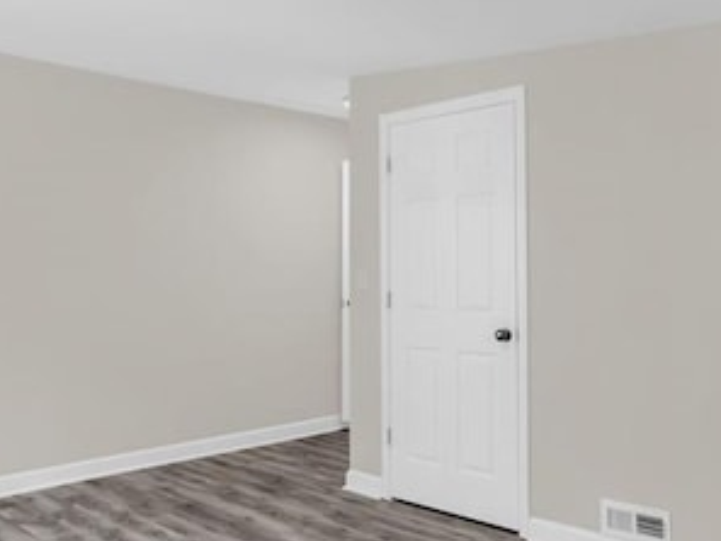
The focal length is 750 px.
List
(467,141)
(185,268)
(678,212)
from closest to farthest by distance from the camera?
1. (678,212)
2. (467,141)
3. (185,268)

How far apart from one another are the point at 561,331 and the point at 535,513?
900 mm

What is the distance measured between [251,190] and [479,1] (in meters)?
2.79

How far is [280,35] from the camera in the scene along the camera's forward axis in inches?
144

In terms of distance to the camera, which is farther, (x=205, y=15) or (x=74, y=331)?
(x=74, y=331)

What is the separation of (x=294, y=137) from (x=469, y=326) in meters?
2.50

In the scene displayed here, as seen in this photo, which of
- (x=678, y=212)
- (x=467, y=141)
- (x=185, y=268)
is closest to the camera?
(x=678, y=212)

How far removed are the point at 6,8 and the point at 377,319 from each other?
2.41 m

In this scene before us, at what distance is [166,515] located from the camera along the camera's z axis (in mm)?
3943

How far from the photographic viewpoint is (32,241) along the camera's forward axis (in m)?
4.42

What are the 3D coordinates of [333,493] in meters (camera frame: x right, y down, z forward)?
(-0.15, 1.31, 4.33)

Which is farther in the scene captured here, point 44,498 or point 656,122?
point 44,498

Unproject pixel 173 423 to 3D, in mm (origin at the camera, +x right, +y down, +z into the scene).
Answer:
(-1251, 1035, 5038)

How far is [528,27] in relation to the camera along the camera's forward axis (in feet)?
11.0

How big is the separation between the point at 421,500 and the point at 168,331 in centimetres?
206

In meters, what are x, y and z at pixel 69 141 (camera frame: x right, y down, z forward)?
(-1.74, -0.76, 4.58)

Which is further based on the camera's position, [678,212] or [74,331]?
[74,331]

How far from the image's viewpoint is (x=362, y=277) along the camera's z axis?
4.47 meters

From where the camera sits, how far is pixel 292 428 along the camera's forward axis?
5694 millimetres

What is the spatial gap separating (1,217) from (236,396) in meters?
1.98

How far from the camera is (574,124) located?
11.5 feet

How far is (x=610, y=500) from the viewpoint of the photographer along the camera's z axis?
3.32 meters

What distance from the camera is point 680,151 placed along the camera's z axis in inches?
125
